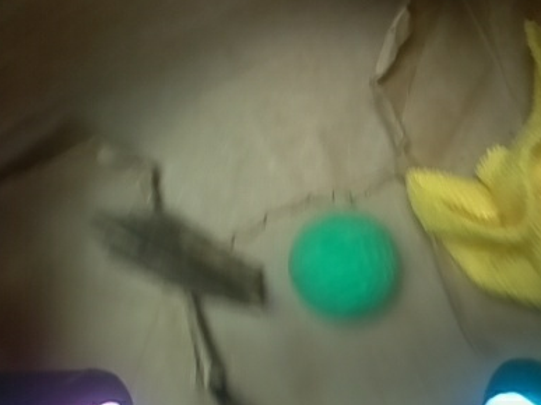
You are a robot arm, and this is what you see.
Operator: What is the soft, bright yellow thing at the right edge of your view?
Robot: A yellow cloth.
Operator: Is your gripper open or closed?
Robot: The gripper is open.
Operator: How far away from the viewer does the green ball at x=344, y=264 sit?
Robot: Estimated at 17.8 cm.
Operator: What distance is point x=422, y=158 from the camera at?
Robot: 18.0 cm.
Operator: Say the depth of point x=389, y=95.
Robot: Maybe 17.9 cm.
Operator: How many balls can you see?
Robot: There is one ball in view.
